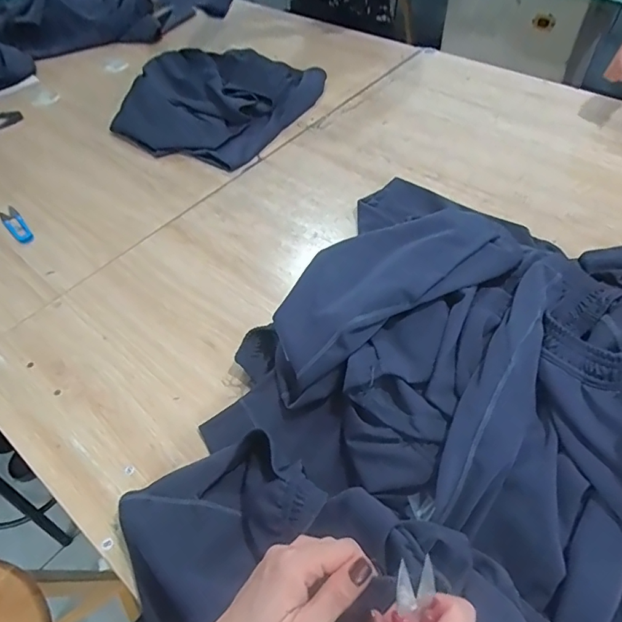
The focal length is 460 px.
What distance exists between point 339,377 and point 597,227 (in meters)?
0.501

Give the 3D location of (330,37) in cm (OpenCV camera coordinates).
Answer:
(4.6, -62.6, 106.1)

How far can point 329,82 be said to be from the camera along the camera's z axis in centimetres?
101.7

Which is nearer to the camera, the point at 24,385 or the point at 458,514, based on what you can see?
the point at 458,514

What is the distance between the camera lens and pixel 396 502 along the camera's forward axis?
0.449 metres

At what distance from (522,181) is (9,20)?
1.289 m

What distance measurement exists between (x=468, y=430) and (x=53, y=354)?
52.4 centimetres

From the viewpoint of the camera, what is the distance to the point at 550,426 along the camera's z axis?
43.1 centimetres

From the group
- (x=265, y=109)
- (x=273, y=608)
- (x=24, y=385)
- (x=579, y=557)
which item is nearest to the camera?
(x=273, y=608)

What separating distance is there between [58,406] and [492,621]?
511 millimetres

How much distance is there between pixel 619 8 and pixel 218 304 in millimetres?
2064

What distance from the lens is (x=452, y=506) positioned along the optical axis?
42.2 cm

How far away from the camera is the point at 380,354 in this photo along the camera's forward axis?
48.2 cm

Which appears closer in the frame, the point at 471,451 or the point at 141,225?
the point at 471,451

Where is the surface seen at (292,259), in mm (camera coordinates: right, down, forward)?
(-29, -81, 729)

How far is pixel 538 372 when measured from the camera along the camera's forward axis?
0.448m

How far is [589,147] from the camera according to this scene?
0.843 meters

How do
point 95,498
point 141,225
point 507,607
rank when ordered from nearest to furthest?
point 507,607
point 95,498
point 141,225

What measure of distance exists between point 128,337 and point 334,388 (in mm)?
307

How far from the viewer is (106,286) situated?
70.5 centimetres

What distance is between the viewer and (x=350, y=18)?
1280mm

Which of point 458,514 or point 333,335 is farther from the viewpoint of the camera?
point 333,335

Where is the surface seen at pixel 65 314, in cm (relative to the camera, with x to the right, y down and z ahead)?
(-35.0, 0.6, 66.1)
